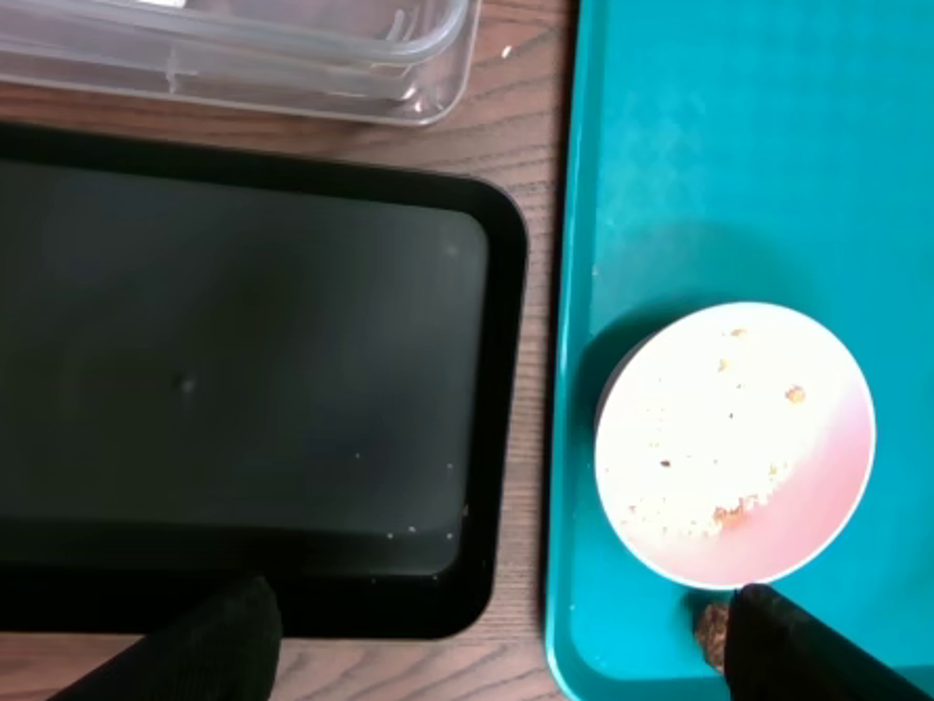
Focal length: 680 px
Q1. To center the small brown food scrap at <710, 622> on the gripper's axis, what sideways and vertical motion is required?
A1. Right by 10cm; down by 18cm.

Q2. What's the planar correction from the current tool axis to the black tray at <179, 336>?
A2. Left by 14cm; down by 4cm.

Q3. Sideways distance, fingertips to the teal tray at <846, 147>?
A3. Right by 16cm.

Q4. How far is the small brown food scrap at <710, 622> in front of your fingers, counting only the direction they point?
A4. Approx. 17cm.

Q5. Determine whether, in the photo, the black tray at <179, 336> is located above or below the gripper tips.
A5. Above.

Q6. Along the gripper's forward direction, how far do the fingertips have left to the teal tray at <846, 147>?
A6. Approx. 26cm.

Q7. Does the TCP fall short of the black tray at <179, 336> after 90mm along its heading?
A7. Yes.

